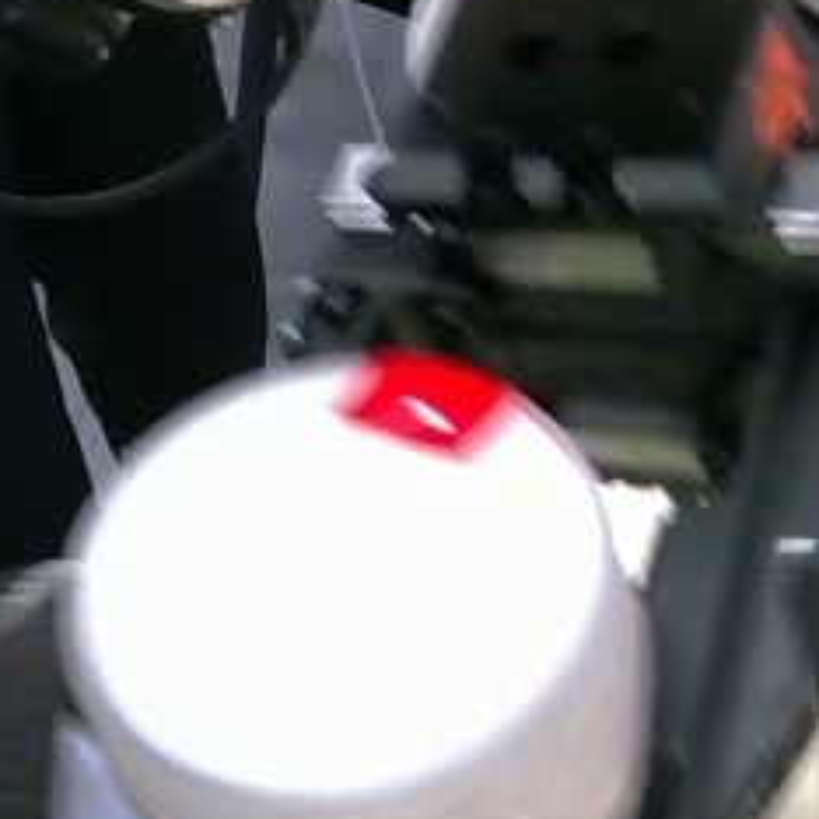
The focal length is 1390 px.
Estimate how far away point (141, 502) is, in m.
0.10
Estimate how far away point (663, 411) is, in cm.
14.9
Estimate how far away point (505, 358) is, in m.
0.15
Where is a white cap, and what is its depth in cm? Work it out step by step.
Location: (355, 628)
Edges: (110, 752), (622, 571)
Size in pixels = sqrt((622 - 110)^2 + (752 - 571)^2) = 543 px
Physical size: about 3.4 cm
Distance from the camera = focal length * physical size / size in pixels = 1390 * 3.4 / 543 = 8.7 cm
